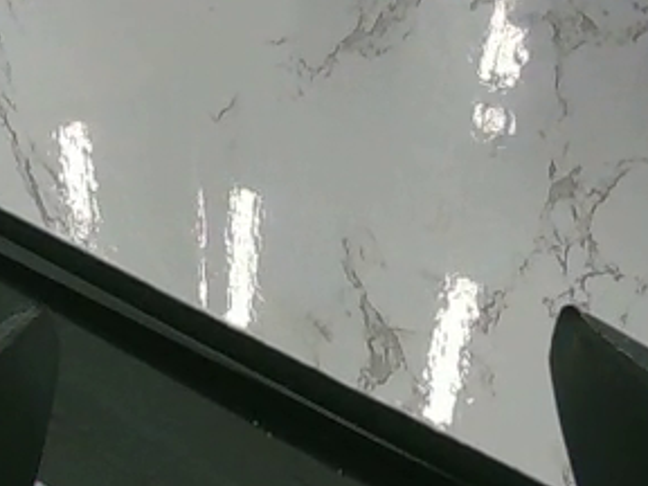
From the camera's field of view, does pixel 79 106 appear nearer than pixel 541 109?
No

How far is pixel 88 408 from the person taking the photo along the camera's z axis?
365 millimetres

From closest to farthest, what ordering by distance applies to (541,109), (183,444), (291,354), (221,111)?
(541,109) → (221,111) → (291,354) → (183,444)

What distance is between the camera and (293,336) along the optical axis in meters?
0.279

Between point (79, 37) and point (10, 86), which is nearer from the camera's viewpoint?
point (79, 37)

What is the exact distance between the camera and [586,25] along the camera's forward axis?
182 millimetres

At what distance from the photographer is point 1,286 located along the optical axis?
0.365m

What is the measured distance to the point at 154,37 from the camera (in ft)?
0.828

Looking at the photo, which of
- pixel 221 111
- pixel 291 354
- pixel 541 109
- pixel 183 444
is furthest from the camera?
pixel 183 444

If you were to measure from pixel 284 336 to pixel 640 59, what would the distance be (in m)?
0.144

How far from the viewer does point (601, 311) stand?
0.212 meters

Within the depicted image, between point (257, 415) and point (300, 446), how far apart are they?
19 mm

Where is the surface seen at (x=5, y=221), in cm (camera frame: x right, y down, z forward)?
(-12.6, -0.9, 34.5)

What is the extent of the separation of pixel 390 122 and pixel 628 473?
12.3 centimetres

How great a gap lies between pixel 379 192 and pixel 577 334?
3.96 inches

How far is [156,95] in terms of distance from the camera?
0.862 ft

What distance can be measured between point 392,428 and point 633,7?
15.1 cm

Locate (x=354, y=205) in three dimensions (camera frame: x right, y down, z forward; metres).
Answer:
(0.008, -0.010, 0.240)

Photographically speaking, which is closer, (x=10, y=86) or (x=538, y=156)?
(x=538, y=156)

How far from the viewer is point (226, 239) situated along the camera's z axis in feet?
0.904

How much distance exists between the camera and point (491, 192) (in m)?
0.213

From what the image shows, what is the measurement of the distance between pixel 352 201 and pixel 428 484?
0.323 feet

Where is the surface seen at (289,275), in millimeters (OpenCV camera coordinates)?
(-11, 10, 267)
